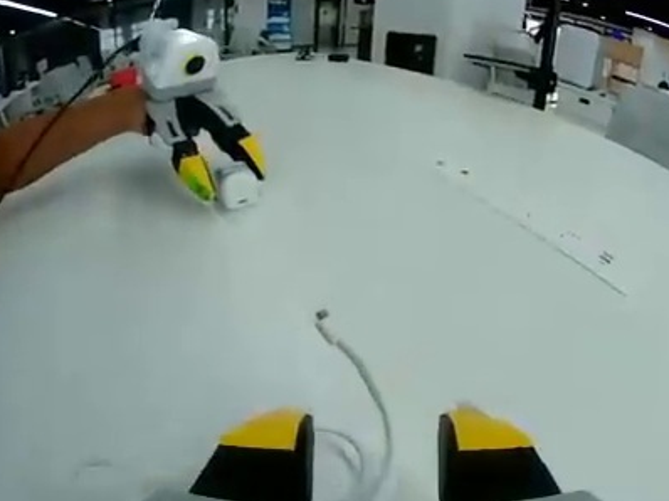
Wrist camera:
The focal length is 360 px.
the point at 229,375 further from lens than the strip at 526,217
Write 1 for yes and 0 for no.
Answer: 0
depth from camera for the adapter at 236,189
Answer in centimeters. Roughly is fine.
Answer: Close to 32 cm.
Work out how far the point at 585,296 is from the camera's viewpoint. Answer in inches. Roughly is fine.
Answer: I'd say 9 in.
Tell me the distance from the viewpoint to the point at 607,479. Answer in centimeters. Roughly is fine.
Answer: Looks like 12 cm.
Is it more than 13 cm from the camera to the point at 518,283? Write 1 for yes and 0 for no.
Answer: 1
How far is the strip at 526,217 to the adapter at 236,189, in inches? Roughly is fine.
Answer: They're about 12 in apart.
